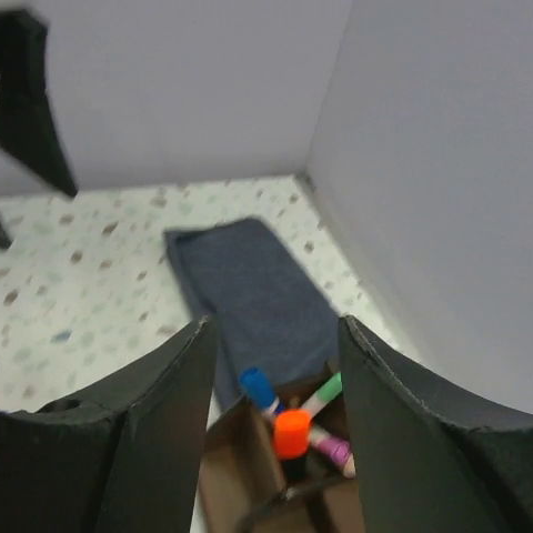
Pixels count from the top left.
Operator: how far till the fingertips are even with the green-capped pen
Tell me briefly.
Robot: 69 mm ahead.
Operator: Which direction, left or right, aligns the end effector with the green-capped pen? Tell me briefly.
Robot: Right, as far as I can tell.
